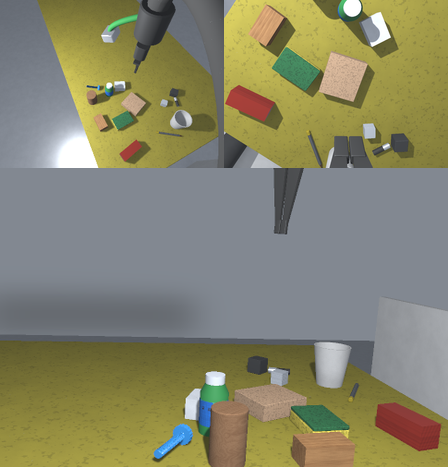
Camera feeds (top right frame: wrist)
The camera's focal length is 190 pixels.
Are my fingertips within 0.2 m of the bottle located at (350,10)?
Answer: Nope
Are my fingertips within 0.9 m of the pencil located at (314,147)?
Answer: Yep
